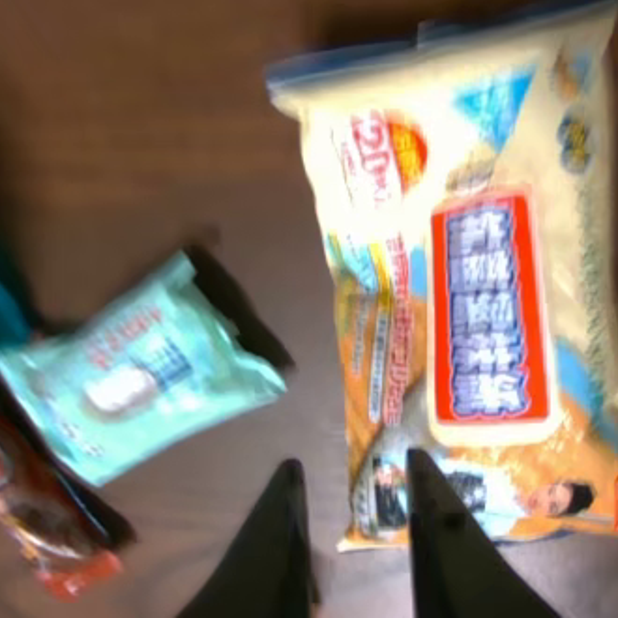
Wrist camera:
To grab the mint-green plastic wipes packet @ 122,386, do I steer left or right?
Left.
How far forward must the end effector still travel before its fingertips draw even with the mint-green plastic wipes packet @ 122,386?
6.4 in.
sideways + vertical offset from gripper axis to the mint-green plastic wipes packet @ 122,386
Left: 4.0 in; down: 3.6 in.
